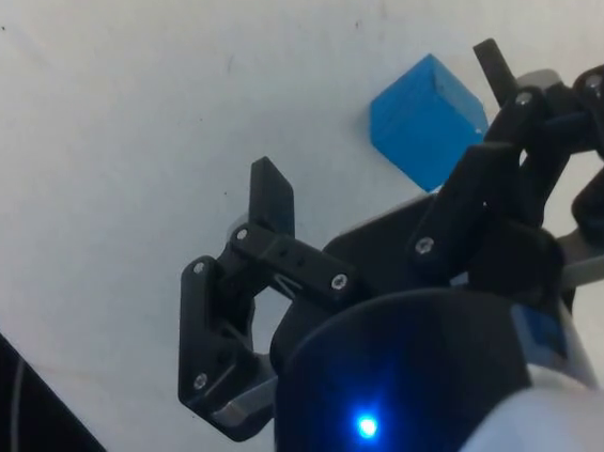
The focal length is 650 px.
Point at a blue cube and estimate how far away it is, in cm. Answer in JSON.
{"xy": [427, 118], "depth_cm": 35.1}
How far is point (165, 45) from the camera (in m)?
0.395
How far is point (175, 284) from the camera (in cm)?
52.6
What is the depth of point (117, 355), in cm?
59.1
